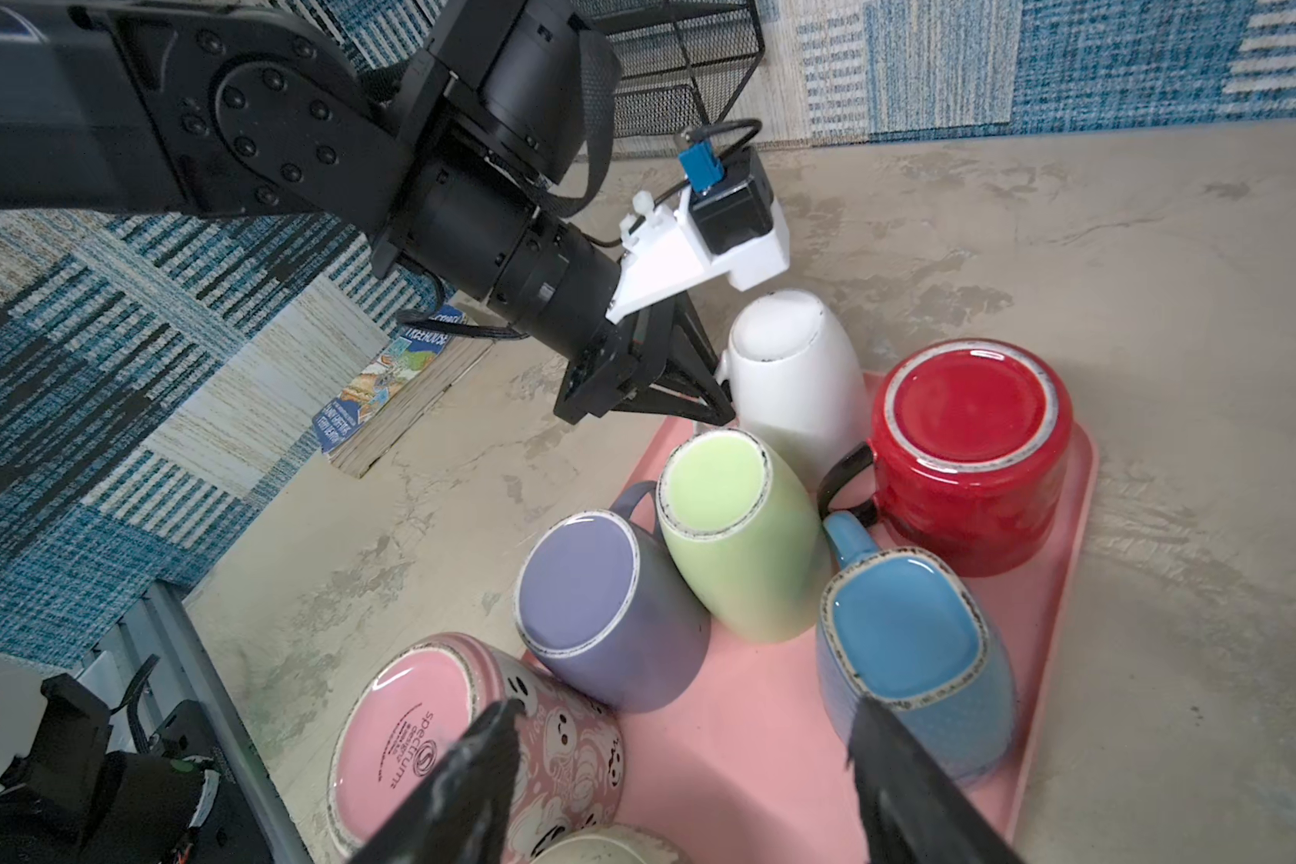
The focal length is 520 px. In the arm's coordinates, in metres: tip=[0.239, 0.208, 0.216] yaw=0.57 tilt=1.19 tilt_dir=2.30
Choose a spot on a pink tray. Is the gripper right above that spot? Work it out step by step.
Pink tray: at (737, 760)
Spot straight below the gripper: (838, 833)
Error right in the picture ≈ -0.045 m
Error up in the picture ≈ 0.031 m
Picture right, in the arm's axes = (cos(yaw), sin(yaw)) = (cos(0.57), sin(0.57)) = (0.842, 0.540)
Picture up, in the arm's axes = (-sin(yaw), cos(yaw)) = (-0.540, 0.842)
Move = error right · picture right + error up · picture up = -0.045 · (0.842, 0.540) + 0.031 · (-0.540, 0.842) = (-0.055, 0.002) m
Goal = tip + move = (0.239, 0.208) + (-0.055, 0.002) = (0.184, 0.210) m
Length of the move = √((-0.055)² + 0.002²) = 0.055 m
Lined up (within 0.02 m)? 0.055 ≥ 0.02, so no
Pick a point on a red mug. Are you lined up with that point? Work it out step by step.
Red mug: at (963, 449)
Spot straight below the gripper: (838, 833)
Error right in the picture ≈ 0.091 m
Error up in the picture ≈ 0.119 m
Picture right, in the arm's axes = (cos(yaw), sin(yaw)) = (cos(0.57), sin(0.57)) = (0.842, 0.540)
Picture up, in the arm's axes = (-sin(yaw), cos(yaw)) = (-0.540, 0.842)
Move = error right · picture right + error up · picture up = 0.091 · (0.842, 0.540) + 0.119 · (-0.540, 0.842) = (0.012, 0.149) m
Goal = tip + move = (0.239, 0.208) + (0.012, 0.149) = (0.251, 0.357) m
Length of the move = √(0.012² + 0.149²) = 0.149 m
Lined up (within 0.02 m)? 0.149 ≥ 0.02, so no
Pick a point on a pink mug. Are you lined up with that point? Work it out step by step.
Pink mug: at (450, 676)
Spot straight below the gripper: (838, 833)
Error right in the picture ≈ -0.137 m
Error up in the picture ≈ 0.049 m
Picture right, in the arm's axes = (cos(yaw), sin(yaw)) = (cos(0.57), sin(0.57)) = (0.842, 0.540)
Picture up, in the arm's axes = (-sin(yaw), cos(yaw)) = (-0.540, 0.842)
Move = error right · picture right + error up · picture up = -0.137 · (0.842, 0.540) + 0.049 · (-0.540, 0.842) = (-0.142, -0.033) m
Goal = tip + move = (0.239, 0.208) + (-0.142, -0.033) = (0.097, 0.175) m
Length of the move = √((-0.142)² + (-0.033)²) = 0.146 m
Lined up (within 0.02 m)? 0.146 ≥ 0.02, so no
